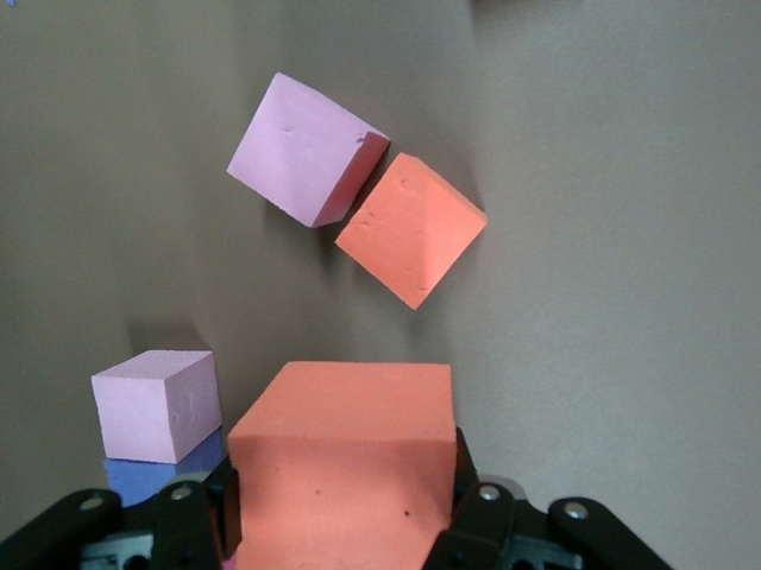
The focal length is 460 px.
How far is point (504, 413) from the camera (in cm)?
32.0
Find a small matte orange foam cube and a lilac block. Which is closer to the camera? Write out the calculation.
Small matte orange foam cube: at (345, 448), depth ≈ 11.8 cm
Lilac block: at (307, 154), depth ≈ 25.1 cm
Compare the depths: 11.8 < 25.1
Answer: small matte orange foam cube
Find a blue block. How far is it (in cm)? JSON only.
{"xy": [136, 480], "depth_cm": 32.8}
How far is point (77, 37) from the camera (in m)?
0.326
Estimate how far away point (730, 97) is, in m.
0.254
